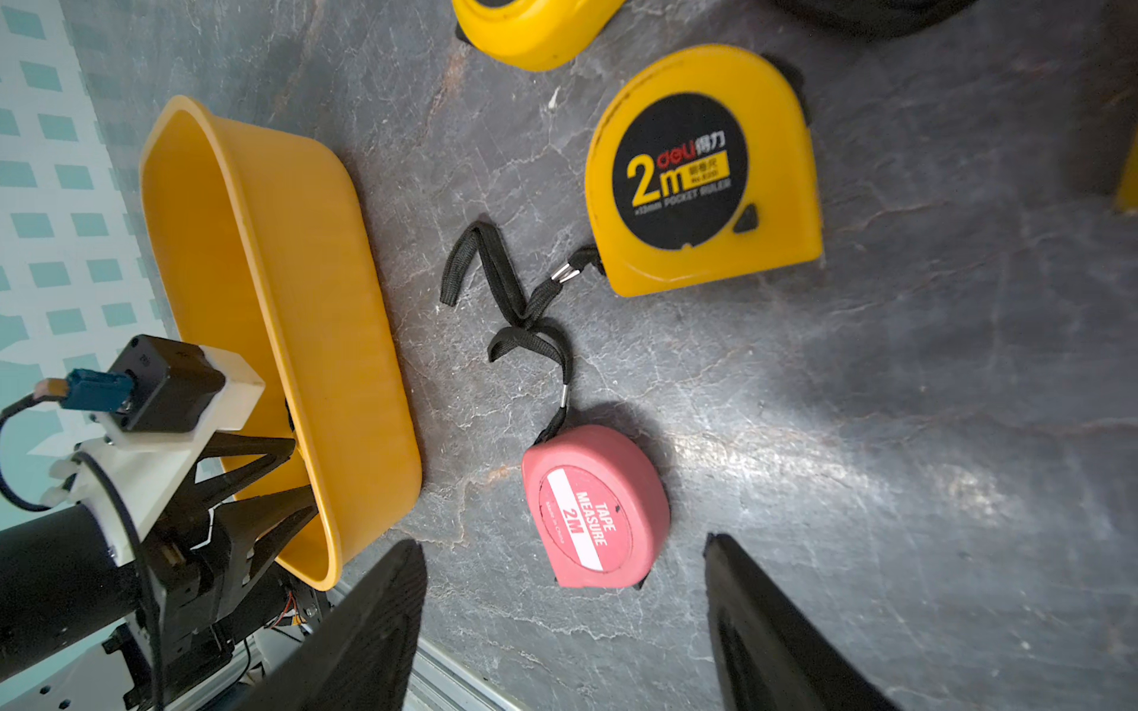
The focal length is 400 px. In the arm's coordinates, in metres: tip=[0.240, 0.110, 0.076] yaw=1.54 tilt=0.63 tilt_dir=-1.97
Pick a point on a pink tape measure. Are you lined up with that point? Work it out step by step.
Pink tape measure: pixel (594, 490)
Going straight down, the gripper lands at: (668, 445)
Offset right in the picture ≈ -0.022 m
Offset up in the picture ≈ -0.016 m
Picture right, in the arm's axes = (cos(yaw), sin(yaw)) = (cos(1.54), sin(1.54)) = (0.031, 1.000)
Picture up, in the arm's axes = (-sin(yaw), cos(yaw)) = (-1.000, 0.031)
Move = offset right × picture right + offset up × picture up = -0.022 × (0.031, 1.000) + (-0.016) × (-1.000, 0.031) = (0.015, -0.022) m
Goal = tip + move = (0.240, 0.110) + (0.015, -0.022) = (0.255, 0.088) m
Distance to move = √(0.015² + (-0.022)²) = 0.027 m
Lined up (within 0.02 m)? 0.027 ≥ 0.02, so no
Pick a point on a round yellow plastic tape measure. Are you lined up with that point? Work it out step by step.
Round yellow plastic tape measure: pixel (701, 181)
Going straight down, the gripper lands at: (668, 445)
Offset right in the picture ≈ 0.013 m
Offset up in the picture ≈ 0.084 m
Picture right, in the arm's axes = (cos(yaw), sin(yaw)) = (cos(1.54), sin(1.54)) = (0.031, 1.000)
Picture up, in the arm's axes = (-sin(yaw), cos(yaw)) = (-1.000, 0.031)
Move = offset right × picture right + offset up × picture up = 0.013 × (0.031, 1.000) + 0.084 × (-1.000, 0.031) = (-0.084, 0.016) m
Goal = tip + move = (0.240, 0.110) + (-0.084, 0.016) = (0.156, 0.126) m
Distance to move = √((-0.084)² + 0.016²) = 0.086 m
Lined up (within 0.02 m)? 0.086 ≥ 0.02, so no
